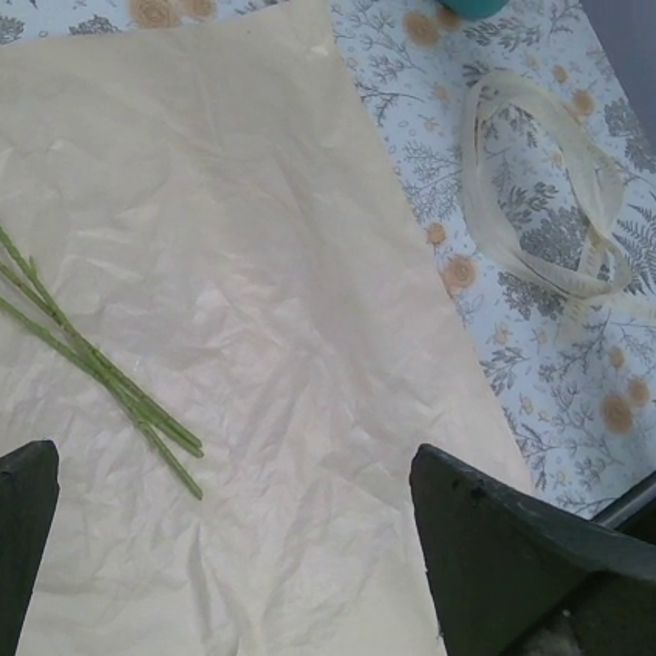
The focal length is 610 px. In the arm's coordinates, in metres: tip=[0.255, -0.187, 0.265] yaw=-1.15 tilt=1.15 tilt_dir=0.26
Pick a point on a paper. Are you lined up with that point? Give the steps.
Paper: pixel (196, 185)
Where the gripper would land, going straight down: (95, 501)
Gap right in the picture ≈ 0.056 m
Gap up in the picture ≈ 0.228 m
Picture right, in the arm's axes = (cos(yaw), sin(yaw)) = (cos(-1.15), sin(-1.15)) = (0.408, -0.913)
Picture up, in the arm's axes = (-sin(yaw), cos(yaw)) = (0.913, 0.408)
Move = gap right · picture right + gap up · picture up = 0.056 · (0.408, -0.913) + 0.228 · (0.913, 0.408) = (0.231, 0.042) m
New position = tip + move = (0.255, -0.187) + (0.231, 0.042) = (0.486, -0.145) m
Length of the move = √(0.231² + 0.042²) = 0.235 m
Lined up (within 0.02 m)? 0.235 ≥ 0.02, so no
